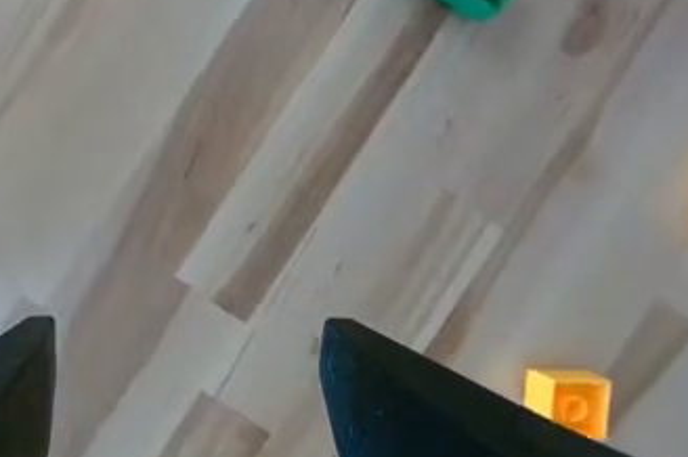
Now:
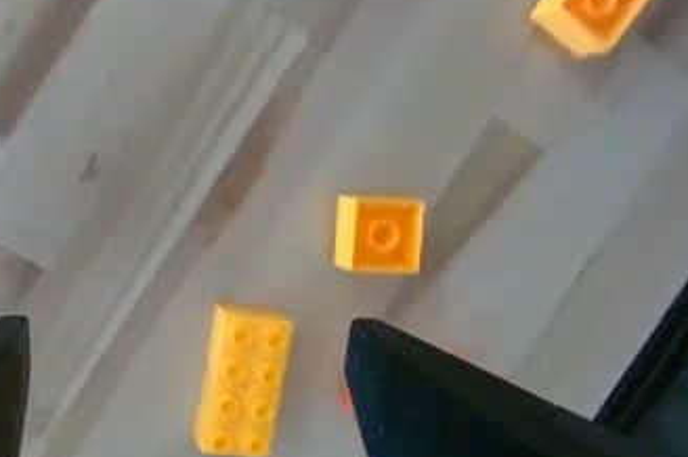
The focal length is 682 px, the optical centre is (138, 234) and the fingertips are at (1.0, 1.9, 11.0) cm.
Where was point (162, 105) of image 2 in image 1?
[380, 289]
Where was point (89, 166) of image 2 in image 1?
[315, 343]
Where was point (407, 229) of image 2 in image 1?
[595, 405]
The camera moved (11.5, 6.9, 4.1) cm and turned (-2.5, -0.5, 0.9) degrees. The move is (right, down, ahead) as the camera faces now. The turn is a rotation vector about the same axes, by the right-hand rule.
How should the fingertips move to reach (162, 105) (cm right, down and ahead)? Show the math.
In image 1: (380, 289)
Lens distortion: small
Corrected for the turn = (380, 289) rotated by (2.5, 0.5, -0.9) degrees = (387, 255)
Disparity in x = 387 - 162 = 225 px
Pixels from centre = 387 - 138 = 249 px
Depth = (focal length × move right - pixels from centre × move ahead) / disparity = (682 × 11.5 - 249 × 4.1) / 225 = (7843 - 1020.9) / 225 = 6822.1 / 225 = 30.3 cm
Right of the camera = (x - centre x) × depth / focal length = (162 - 138) × 30.3 / 682 = 1.1 cm
Down from the camera = (y - centre y) × depth / focal length = (105 - 234) × 30.3 / 682 = -5.7 cm
From the fingertips = (right, down, depth) - fingertips = (1.1, -5.7, 30.3) - (1.0, 1.9, 11.0) = (0.1, -7.6, 19.3) cm
If I closed now, would that point be between the fingertips? no
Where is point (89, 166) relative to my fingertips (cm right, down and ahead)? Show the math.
In image 1: (315, 343)
Lens distortion: small
Corrected for the turn = (315, 343) rotated by (2.5, 0.5, -0.9) degrees = (322, 310)
Disparity in x = 322 - 89 = 233 px
Pixels from centre = 322 - 138 = 184 px
Depth = (focal length × move right - pixels from centre × move ahead) / disparity = (682 × 11.5 - 184 × 4.1) / 233 = (7843 - 754.4) / 233 = 7088.6 / 233 = 30.4 cm
Right of the camera = (x - centre x) × depth / focal length = (89 - 138) × 30.4 / 682 = -2.2 cm
Down from the camera = (y - centre y) × depth / focal length = (166 - 234) × 30.4 / 682 = -3.0 cm
From the fingertips = (right, down, depth) - fingertips = (-2.2, -3.0, 30.4) - (1.0, 1.9, 11.0) = (-3.2, -4.9, 19.4) cm
If I closed now, would that point be between the fingertips? no
